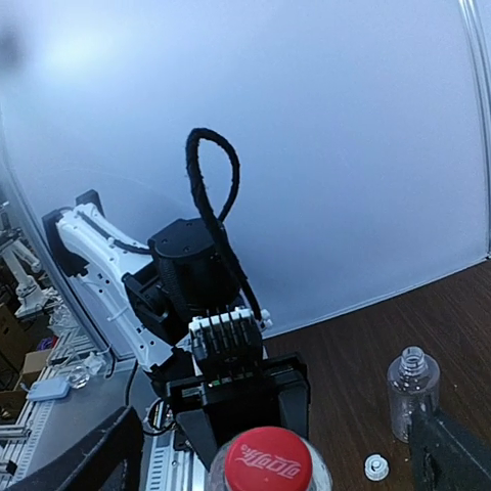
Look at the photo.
Operator: find the forward offset of the white cap at <375, 467> from the fingertips along the gripper's pointing direction
Robot: 173 millimetres.
Operator: how far forward must the claw go to be level with the bottle at <414, 373>
Robot: 214 millimetres.
Operator: Is the white cap at <375, 467> sitting left or right of the fingertips?
Robot: Right.
Operator: Where's the red cap at <269, 459> relative to you, gripper frame, all three ways?
Robot: Left by 2 millimetres, down by 17 millimetres and back by 1 millimetre.
Operator: Estimate the left/right move needed to align the gripper with the bottle at <414, 373>.
Robot: Right by 168 millimetres.
